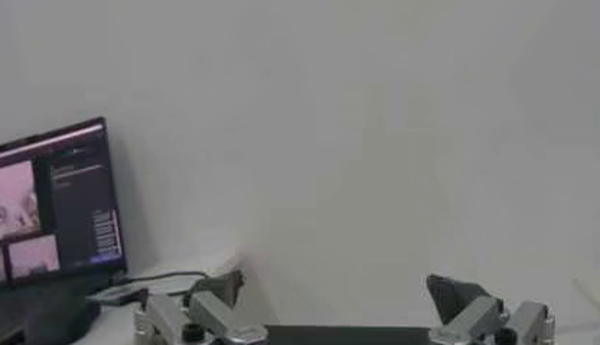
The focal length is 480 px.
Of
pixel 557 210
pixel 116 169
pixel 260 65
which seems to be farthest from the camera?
pixel 116 169

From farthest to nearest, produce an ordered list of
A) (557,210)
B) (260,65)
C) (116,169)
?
(116,169)
(260,65)
(557,210)

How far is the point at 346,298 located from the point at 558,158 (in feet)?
1.194

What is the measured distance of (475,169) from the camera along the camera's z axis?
0.662 meters

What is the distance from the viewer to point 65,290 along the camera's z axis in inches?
28.65

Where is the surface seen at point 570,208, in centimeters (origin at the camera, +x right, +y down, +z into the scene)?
(36.9, 4.9, 63.1)

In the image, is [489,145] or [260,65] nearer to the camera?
[489,145]

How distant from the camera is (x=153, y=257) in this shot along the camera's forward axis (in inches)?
31.98

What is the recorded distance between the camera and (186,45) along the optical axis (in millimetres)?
771

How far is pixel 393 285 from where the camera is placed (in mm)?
705

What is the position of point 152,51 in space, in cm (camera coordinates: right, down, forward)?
(-24.4, -20.0, 78.9)

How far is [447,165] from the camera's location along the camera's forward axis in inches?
26.45

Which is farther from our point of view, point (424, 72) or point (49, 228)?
point (49, 228)

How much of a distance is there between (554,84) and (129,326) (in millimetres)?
613

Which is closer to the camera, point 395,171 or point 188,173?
point 395,171

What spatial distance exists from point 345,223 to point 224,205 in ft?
0.652

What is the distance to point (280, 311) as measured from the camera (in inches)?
29.74

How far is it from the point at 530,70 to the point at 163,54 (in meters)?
0.561

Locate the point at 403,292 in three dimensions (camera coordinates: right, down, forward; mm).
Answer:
(154, 177, 702)

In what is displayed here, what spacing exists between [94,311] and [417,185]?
0.458 meters

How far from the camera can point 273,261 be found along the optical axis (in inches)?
29.65

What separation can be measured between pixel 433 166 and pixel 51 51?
0.685 meters

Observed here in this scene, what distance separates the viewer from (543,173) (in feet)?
2.091
